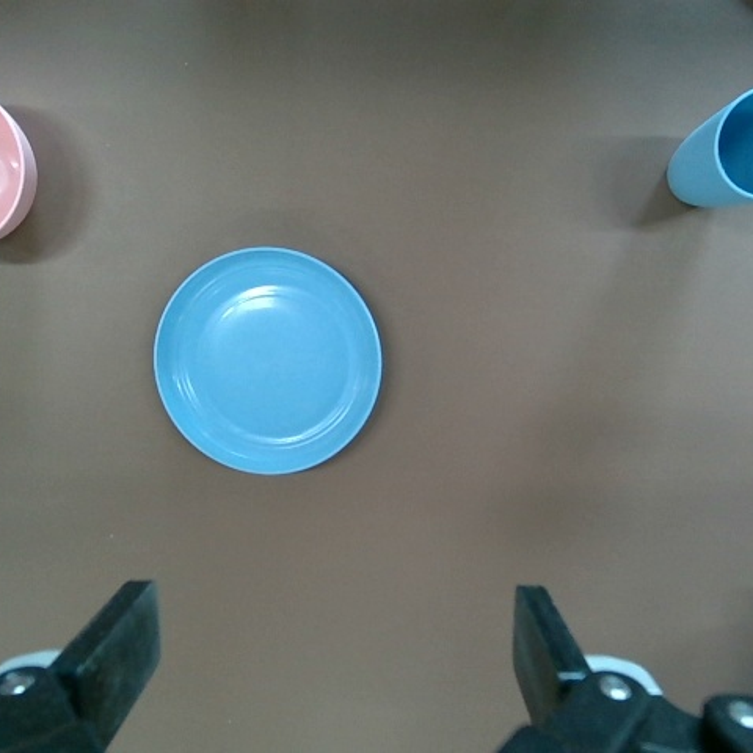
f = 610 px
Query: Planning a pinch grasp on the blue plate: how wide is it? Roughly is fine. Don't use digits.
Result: two hundred millimetres
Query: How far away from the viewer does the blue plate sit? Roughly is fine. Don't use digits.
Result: five hundred forty-seven millimetres
